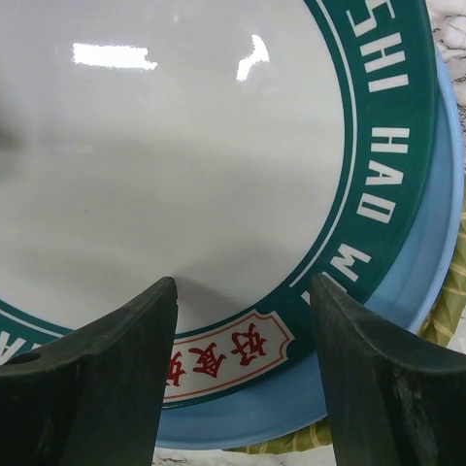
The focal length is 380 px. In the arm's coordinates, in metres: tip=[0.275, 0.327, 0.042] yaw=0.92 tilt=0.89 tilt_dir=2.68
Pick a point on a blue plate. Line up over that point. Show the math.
Blue plate: at (269, 410)
Spot straight below the gripper: (244, 284)
Error right in the picture ≈ 0.011 m
Error up in the picture ≈ -0.047 m
Picture right, in the arm's axes = (cos(yaw), sin(yaw)) = (cos(0.92), sin(0.92)) = (0.606, 0.796)
Picture up, in the arm's axes = (-sin(yaw), cos(yaw)) = (-0.796, 0.606)
Move = error right × picture right + error up × picture up = 0.011 × (0.606, 0.796) + (-0.047) × (-0.796, 0.606) = (0.044, -0.020) m
New position = tip + move = (0.275, 0.327) + (0.044, -0.020) = (0.319, 0.307) m
Distance to move = √(0.044² + (-0.020)²) = 0.048 m
Lined up already (within 0.02 m)? 0.048 ≥ 0.02, so no
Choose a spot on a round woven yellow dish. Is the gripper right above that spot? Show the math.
Round woven yellow dish: at (440, 325)
Spot straight below the gripper: (244, 284)
Error right in the picture ≈ 0.074 m
Error up in the picture ≈ -0.015 m
Picture right, in the arm's axes = (cos(yaw), sin(yaw)) = (cos(0.92), sin(0.92)) = (0.606, 0.796)
Picture up, in the arm's axes = (-sin(yaw), cos(yaw)) = (-0.796, 0.606)
Move = error right × picture right + error up × picture up = 0.074 × (0.606, 0.796) + (-0.015) × (-0.796, 0.606) = (0.057, 0.050) m
New position = tip + move = (0.275, 0.327) + (0.057, 0.050) = (0.332, 0.377) m
Distance to move = √(0.057² + 0.050²) = 0.076 m
Lined up (within 0.02 m)? 0.076 ≥ 0.02, so no
